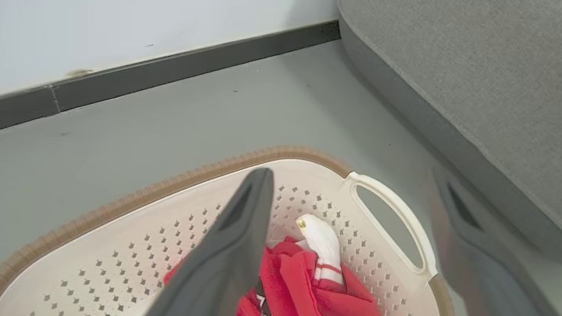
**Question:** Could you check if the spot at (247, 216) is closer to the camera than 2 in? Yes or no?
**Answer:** No

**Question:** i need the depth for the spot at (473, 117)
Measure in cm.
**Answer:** Roughly 43 cm

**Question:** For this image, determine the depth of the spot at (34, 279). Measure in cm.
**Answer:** Roughly 28 cm

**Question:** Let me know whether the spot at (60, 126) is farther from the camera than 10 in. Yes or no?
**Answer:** Yes

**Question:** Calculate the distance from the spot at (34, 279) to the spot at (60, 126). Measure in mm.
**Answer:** Roughly 279 mm

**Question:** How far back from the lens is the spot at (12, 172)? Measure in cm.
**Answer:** Roughly 47 cm

